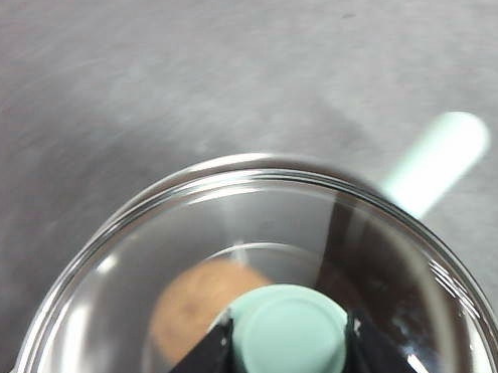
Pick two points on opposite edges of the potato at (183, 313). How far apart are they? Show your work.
Physical size ≈ 4.4 cm
Edges: (152, 341), (242, 264)
Size in the image = √((242 - 152)² + (341 - 264)²) = 118 px
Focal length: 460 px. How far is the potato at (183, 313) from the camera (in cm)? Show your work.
Distance = focal length · physical size / size in the image = 460 · 4.4 / 118 = 17.2 cm
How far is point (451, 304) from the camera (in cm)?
16.7
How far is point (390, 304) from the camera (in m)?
0.173
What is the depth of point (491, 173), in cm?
37.5
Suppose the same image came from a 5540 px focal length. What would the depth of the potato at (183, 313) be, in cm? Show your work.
Distance = focal length · physical size / size in the image = 5540 · 4.4 / 118 = 206.6 cm
